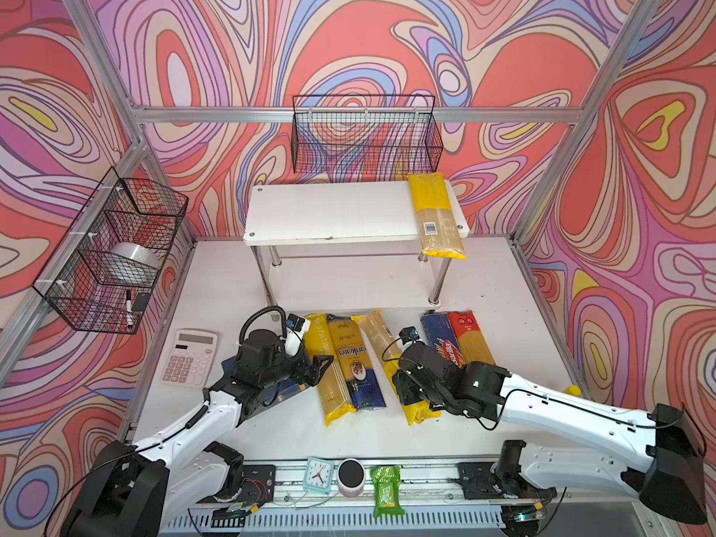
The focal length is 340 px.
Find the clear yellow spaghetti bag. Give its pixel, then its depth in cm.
(439, 231), 72.7 cm
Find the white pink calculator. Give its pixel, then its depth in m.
(189, 364), 0.904 m
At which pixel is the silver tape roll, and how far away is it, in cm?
(132, 250), 75.4 cm
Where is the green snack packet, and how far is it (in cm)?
(387, 478), 74.4 cm
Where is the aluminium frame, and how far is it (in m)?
(150, 115), 0.906 m
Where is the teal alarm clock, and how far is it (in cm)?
(318, 473), 74.2 cm
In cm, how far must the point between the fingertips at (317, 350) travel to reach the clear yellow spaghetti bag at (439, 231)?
40.3
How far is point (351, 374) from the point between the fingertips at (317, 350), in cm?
11.5
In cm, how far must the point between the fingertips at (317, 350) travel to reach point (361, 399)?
16.3
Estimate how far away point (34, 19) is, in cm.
63.2
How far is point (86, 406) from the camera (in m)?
0.760
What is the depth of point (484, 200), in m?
1.174
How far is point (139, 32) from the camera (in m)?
0.784
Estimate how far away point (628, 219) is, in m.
0.798
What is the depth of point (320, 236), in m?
0.749
